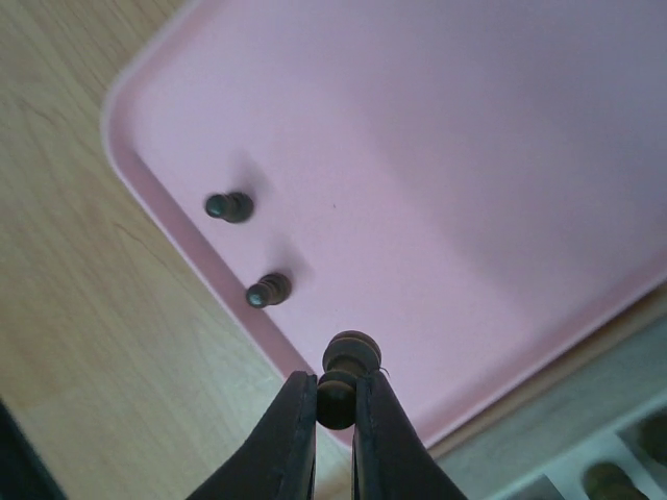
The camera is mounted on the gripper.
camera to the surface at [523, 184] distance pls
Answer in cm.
It's 17.4 centimeters away.
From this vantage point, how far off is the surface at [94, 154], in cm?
Its depth is about 21.1 centimeters.
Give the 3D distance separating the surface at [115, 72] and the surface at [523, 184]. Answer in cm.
Approximately 20.6 centimeters.
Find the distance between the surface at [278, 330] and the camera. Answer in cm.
I'd estimate 19.7 centimeters.
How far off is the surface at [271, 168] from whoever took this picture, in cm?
19.3 centimeters from the camera.
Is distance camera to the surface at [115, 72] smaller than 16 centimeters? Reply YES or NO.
NO
